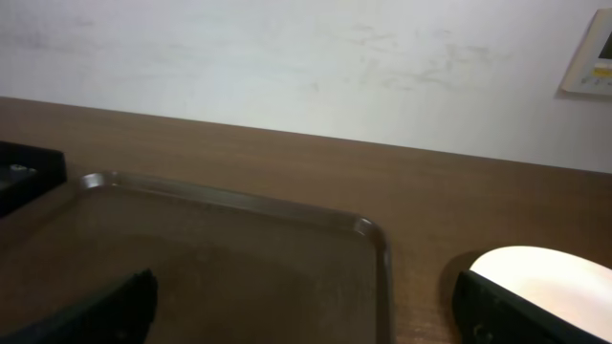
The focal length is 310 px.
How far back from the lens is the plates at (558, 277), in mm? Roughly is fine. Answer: 316 mm
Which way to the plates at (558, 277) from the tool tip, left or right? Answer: Right
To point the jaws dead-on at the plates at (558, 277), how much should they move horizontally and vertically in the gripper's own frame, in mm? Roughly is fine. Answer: Right by 262 mm and down by 160 mm
